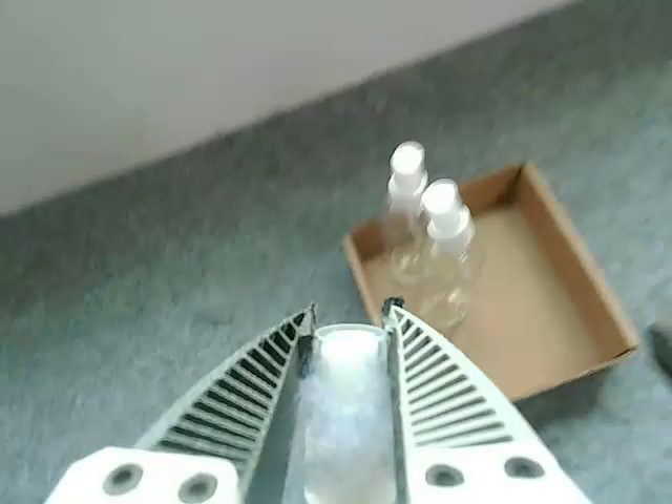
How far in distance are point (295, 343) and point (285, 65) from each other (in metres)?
0.384

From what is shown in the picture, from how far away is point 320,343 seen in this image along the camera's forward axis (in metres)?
0.123

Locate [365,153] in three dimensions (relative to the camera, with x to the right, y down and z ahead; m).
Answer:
(0.029, -0.093, 0.453)

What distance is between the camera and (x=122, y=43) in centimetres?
38.5

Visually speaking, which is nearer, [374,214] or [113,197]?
[374,214]

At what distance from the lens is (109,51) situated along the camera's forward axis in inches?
15.29

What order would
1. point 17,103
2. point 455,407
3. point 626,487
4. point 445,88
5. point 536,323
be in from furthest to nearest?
point 445,88, point 17,103, point 536,323, point 626,487, point 455,407

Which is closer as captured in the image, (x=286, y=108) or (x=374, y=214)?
(x=374, y=214)

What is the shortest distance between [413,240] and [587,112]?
0.738 ft

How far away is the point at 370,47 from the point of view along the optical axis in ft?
1.493

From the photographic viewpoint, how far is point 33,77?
388 millimetres

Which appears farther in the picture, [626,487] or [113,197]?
[113,197]

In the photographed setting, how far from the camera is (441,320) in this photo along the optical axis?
14.67 inches

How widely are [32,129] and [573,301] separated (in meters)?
0.483

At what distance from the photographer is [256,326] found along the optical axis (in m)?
0.400

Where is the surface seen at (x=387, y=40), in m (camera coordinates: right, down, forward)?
(0.050, -0.201, 0.454)

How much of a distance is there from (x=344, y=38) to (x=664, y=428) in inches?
15.70

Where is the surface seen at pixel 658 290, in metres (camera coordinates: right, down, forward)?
(0.242, 0.029, 0.355)

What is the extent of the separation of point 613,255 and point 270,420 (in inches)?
14.27

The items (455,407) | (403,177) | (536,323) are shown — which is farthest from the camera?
(536,323)

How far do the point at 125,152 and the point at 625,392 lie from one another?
1.585 feet

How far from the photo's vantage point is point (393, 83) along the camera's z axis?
47.9 cm

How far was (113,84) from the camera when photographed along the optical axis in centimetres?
41.4
